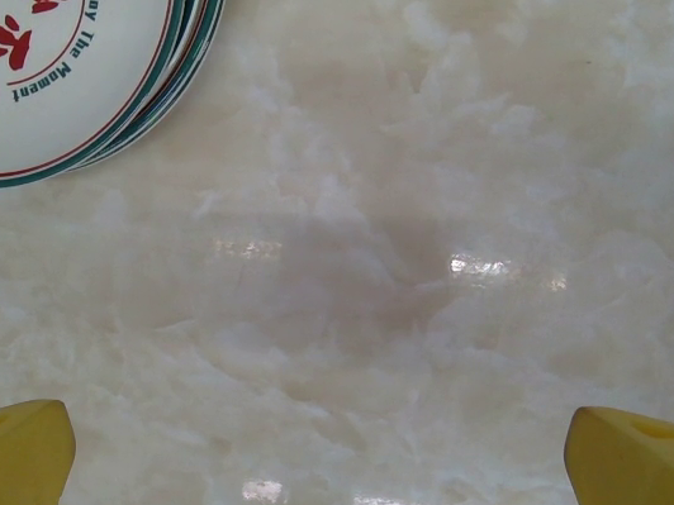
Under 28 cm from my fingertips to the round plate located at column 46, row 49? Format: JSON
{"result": true}
